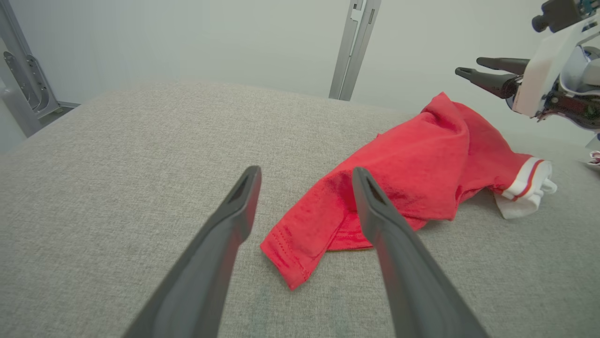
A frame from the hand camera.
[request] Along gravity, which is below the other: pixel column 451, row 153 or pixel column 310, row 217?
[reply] Pixel column 310, row 217.
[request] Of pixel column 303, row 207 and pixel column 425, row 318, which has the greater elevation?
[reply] Pixel column 425, row 318.
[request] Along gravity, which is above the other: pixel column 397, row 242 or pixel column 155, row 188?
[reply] Pixel column 397, row 242.
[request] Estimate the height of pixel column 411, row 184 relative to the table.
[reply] Around 4.5cm.
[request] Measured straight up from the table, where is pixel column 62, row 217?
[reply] Around 0.0cm.
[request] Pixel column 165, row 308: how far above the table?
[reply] Around 10.8cm.
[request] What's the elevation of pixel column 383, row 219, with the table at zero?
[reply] Around 10.9cm.
